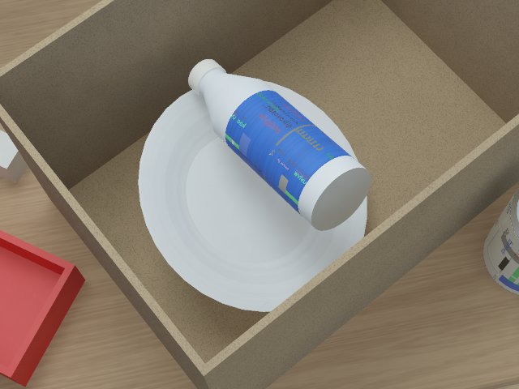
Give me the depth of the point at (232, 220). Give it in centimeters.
Its depth is about 76.0 cm.
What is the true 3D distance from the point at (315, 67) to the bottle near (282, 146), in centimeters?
roughly 23.3 cm
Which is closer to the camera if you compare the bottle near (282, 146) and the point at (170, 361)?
The bottle near (282, 146), by the look of it.
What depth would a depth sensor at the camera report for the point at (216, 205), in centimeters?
Somewhere near 75.9 cm.
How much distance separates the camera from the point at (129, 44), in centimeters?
That's 71.6 cm.
